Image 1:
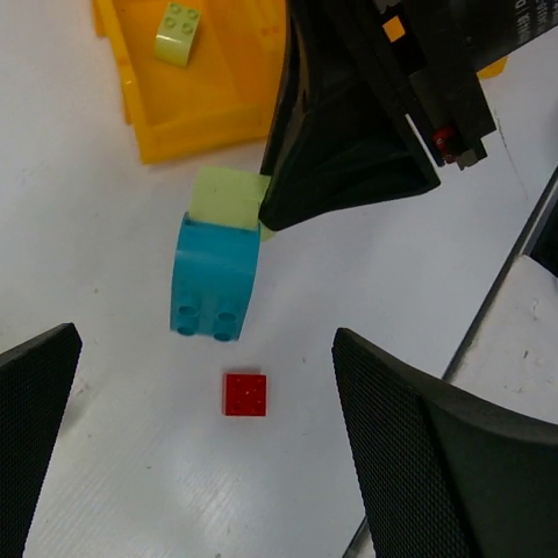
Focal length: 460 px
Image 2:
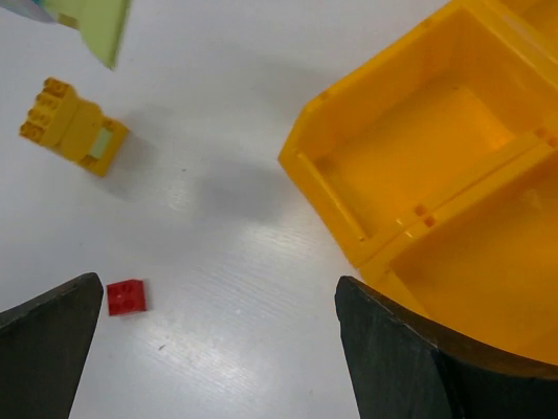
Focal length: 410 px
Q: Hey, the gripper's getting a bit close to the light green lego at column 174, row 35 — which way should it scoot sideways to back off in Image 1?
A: right
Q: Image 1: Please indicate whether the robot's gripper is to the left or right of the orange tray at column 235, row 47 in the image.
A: left
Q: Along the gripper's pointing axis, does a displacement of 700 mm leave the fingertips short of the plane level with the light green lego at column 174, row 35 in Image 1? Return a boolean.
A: False
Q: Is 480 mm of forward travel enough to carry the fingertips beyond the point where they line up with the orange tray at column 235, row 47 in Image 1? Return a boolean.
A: True
